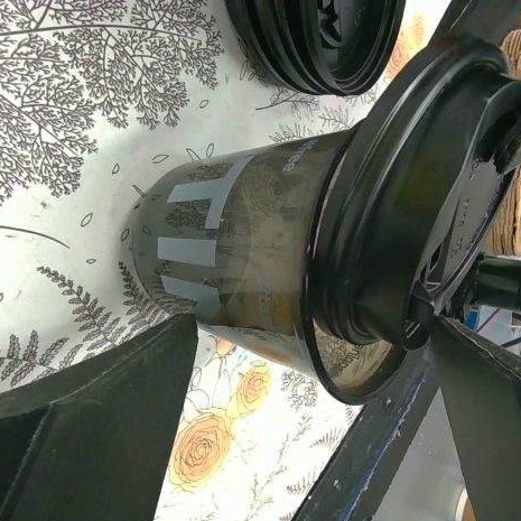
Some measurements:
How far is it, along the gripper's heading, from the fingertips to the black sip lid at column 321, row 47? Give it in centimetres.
9.7 centimetres forward.
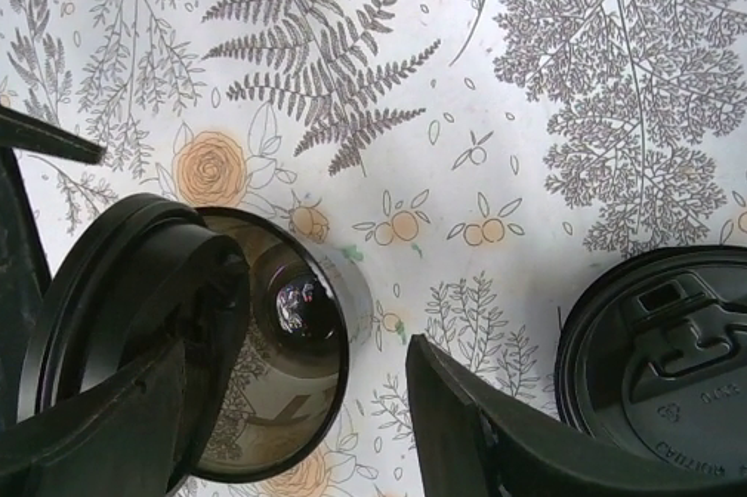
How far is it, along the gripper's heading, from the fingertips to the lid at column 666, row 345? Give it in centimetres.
2.5 centimetres forward.
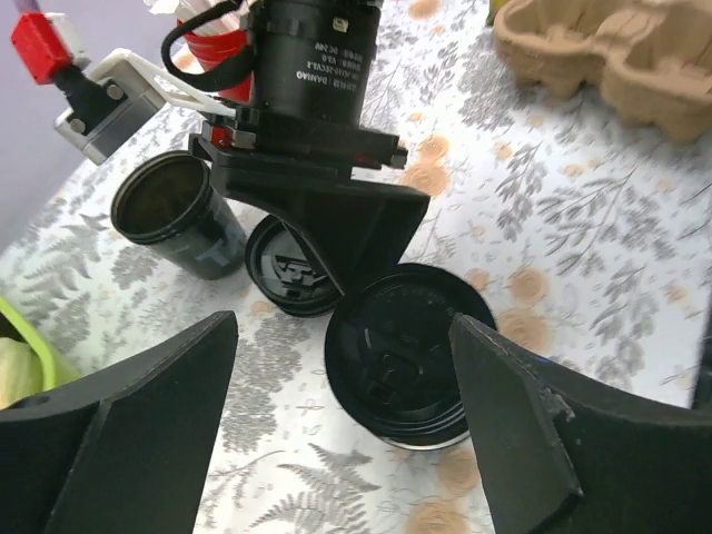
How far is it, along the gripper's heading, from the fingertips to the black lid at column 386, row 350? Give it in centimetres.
3.7 centimetres forward.
